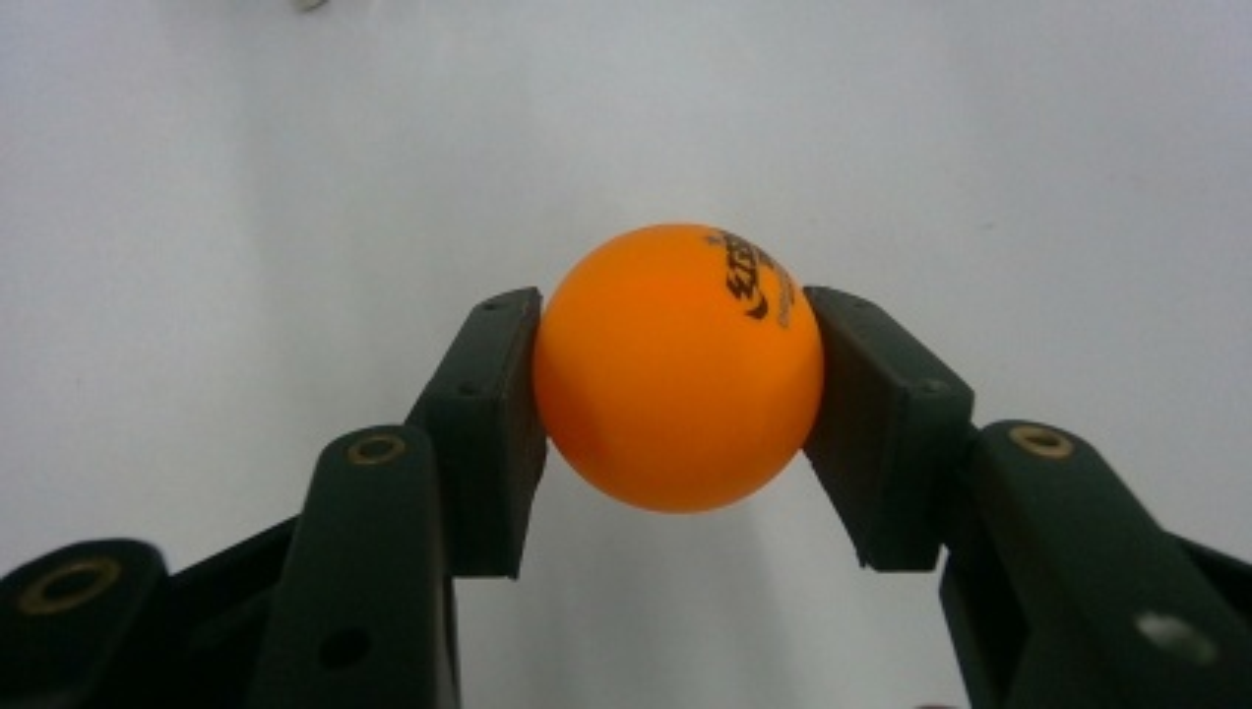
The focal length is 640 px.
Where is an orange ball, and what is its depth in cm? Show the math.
Pixel: (680, 341)
Endpoints: (535, 367), (822, 367)
Span in the image = 822 - 535 = 287 px
Actual span ~ 4.1 cm
Depth = focal length * actual span / span in the image = 640 * 4.1 / 287 = 9.1 cm
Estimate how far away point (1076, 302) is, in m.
0.17
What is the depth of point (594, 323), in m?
0.09
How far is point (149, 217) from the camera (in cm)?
19.1
